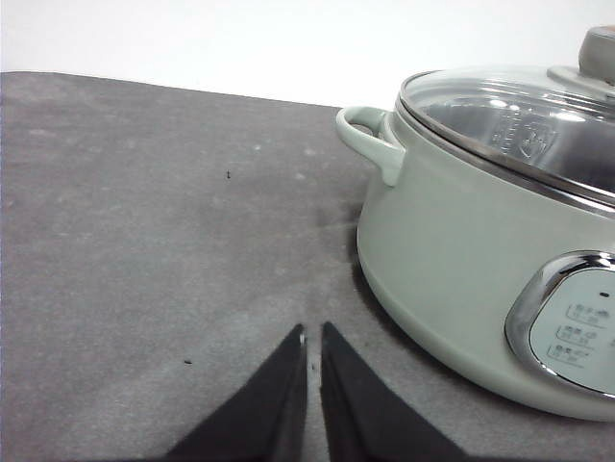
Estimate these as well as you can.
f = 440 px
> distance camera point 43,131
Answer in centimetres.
Approx. 48.4 cm
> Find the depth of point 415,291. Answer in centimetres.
Approx. 25.2 cm
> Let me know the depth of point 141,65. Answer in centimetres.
Approx. 66.8 cm
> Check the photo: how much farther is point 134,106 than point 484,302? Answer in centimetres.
Approx. 37.1 cm
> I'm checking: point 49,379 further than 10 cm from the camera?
Yes
